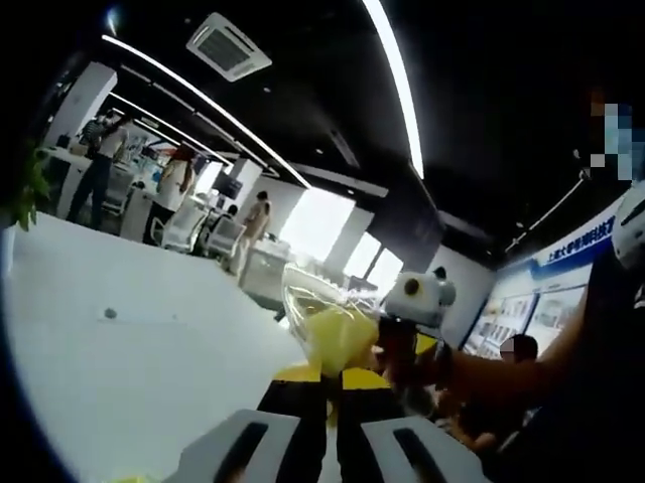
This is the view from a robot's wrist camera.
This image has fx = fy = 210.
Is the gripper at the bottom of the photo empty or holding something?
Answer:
holding something
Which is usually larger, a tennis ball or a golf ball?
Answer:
a tennis ball
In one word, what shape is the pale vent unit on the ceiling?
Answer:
Square
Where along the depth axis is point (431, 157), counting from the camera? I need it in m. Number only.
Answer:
2.05
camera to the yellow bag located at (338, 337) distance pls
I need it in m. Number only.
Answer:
0.11
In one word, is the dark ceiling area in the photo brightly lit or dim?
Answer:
Dim
